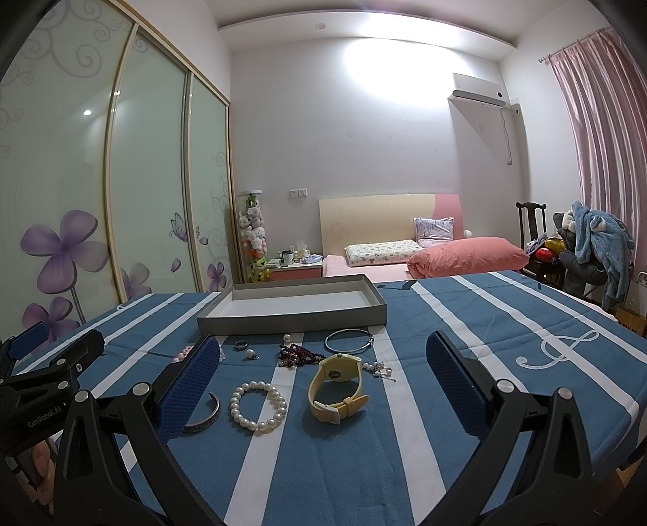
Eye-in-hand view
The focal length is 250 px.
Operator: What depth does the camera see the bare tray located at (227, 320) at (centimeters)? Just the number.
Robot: 38.4
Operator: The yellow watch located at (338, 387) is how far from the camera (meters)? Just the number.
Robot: 0.253
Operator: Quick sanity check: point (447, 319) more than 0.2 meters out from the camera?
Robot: yes
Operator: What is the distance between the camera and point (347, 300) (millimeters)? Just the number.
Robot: 514
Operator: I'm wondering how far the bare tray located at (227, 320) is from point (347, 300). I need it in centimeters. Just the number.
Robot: 24.7
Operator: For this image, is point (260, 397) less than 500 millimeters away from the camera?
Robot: yes
